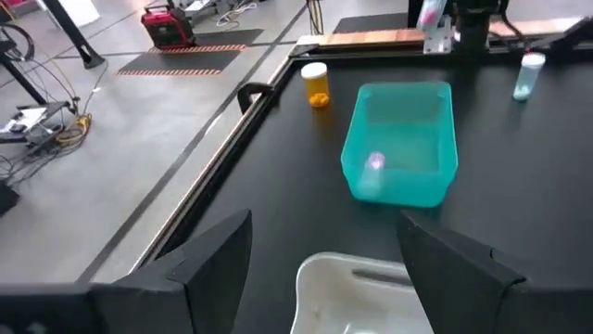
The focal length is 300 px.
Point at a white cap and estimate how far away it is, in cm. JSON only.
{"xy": [313, 70], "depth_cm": 52.5}
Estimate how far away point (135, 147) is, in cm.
219.7
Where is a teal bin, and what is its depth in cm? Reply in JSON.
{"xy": [402, 129], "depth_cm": 46.3}
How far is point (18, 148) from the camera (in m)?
2.45
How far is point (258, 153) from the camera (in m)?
0.50
